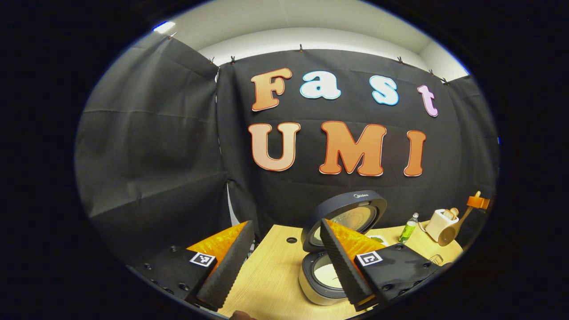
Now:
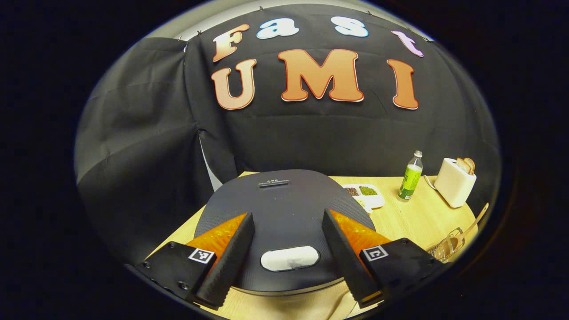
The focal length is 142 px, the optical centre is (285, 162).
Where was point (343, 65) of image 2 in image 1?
[373, 142]
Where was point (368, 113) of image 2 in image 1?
[383, 183]
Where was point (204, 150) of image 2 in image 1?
[231, 198]
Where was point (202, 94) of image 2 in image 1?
[234, 141]
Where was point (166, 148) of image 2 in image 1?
[198, 195]
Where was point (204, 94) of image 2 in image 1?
[235, 141]
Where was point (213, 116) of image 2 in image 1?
[242, 166]
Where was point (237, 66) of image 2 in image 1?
[279, 127]
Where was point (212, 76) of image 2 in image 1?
[250, 128]
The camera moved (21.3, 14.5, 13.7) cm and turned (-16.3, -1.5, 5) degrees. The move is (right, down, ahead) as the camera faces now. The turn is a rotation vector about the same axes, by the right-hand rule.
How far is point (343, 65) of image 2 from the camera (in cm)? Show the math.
Same point in image 1: (373, 142)
Lens distortion: too large to triangulate
Depth by eye: about 44.3 cm
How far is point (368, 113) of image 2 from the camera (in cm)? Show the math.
Same point in image 1: (383, 183)
Lens distortion: too large to triangulate
Depth by eye: about 51.8 cm
